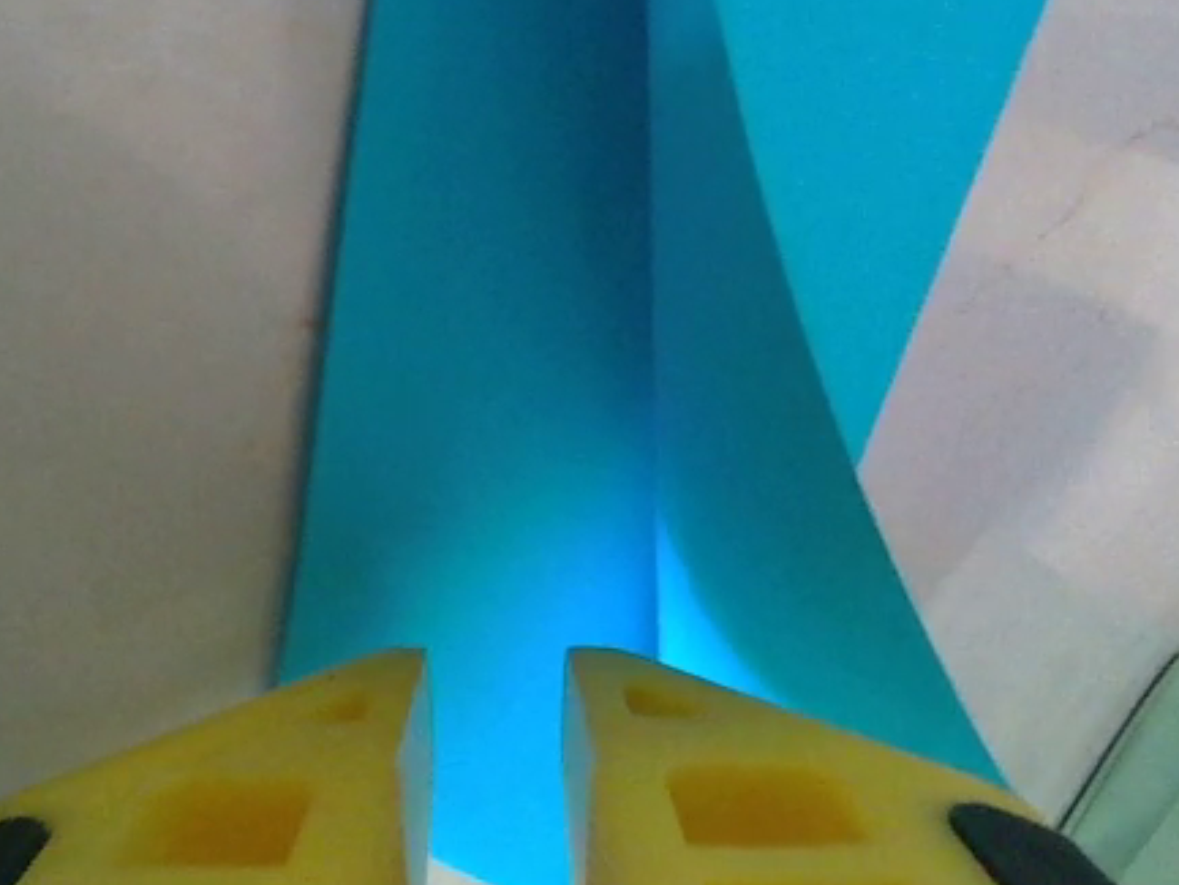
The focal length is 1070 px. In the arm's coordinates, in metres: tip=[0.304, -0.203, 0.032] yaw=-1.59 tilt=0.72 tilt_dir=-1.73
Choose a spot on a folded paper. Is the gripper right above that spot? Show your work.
Folded paper: pixel (529, 330)
Where the gripper would land: (405, 617)
Gap right in the picture ≈ 0.015 m
Gap up in the picture ≈ 0.026 m
Picture right, in the arm's axes = (cos(yaw), sin(yaw)) = (cos(-1.59), sin(-1.59)) = (-0.019, -1.000)
Picture up, in the arm's axes = (-sin(yaw), cos(yaw)) = (1.000, -0.019)
Move = gap right * picture right + gap up * picture up = 0.015 * (-0.019, -1.000) + 0.026 * (1.000, -0.019) = (0.026, -0.015) m
Goal = tip + move = (0.304, -0.203) + (0.026, -0.015) = (0.330, -0.218) m
Distance to move = sqrt(0.026^2 + (-0.015)^2) = 0.030 m
Lined up (within 0.02 m)? 0.030 >= 0.02, so no
